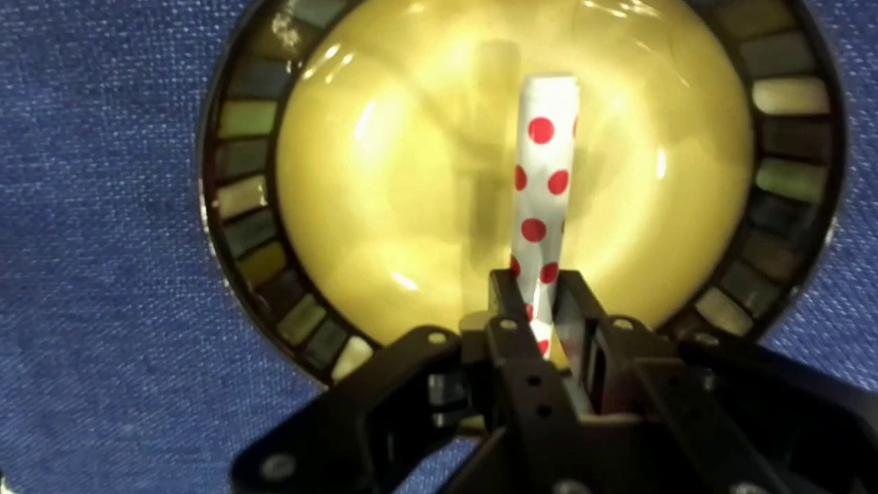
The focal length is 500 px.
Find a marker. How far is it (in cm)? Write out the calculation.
Pixel: (535, 202)
Edges: (514, 212), (564, 217)
Size in pixels = √((564 - 514)² + (217 - 212)²) = 50 px
True size ≈ 1.6 cm
Depth = focal length × true size / size in pixels = 500 × 1.6 / 50 = 16.0 cm
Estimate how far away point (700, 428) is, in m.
0.084
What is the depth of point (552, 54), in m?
0.171
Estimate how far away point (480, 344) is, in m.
0.127
